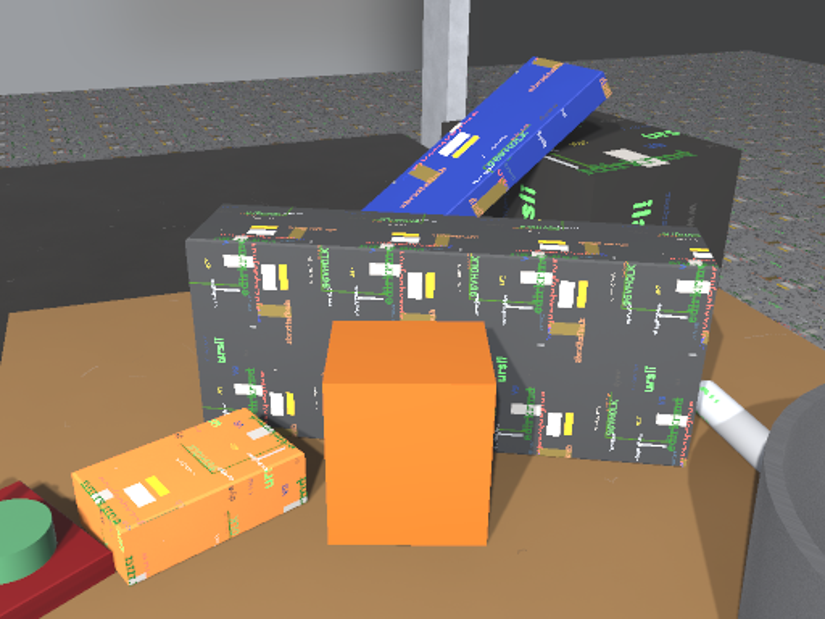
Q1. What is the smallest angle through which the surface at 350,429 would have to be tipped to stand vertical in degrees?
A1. 0°

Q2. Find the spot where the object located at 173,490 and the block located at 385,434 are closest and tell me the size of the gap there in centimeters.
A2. 0.9 cm

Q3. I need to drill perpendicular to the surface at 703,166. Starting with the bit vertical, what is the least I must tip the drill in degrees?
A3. 89°

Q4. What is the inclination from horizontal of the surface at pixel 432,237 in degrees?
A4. 0°

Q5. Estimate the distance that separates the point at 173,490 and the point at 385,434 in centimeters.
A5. 7.0 cm

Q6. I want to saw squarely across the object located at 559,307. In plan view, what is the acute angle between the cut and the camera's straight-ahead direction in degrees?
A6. 7°

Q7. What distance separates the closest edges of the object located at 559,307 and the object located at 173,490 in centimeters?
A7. 1.3 cm

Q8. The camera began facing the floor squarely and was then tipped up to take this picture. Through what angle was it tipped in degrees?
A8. 65°

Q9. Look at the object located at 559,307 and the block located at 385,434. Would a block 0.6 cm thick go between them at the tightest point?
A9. Yep

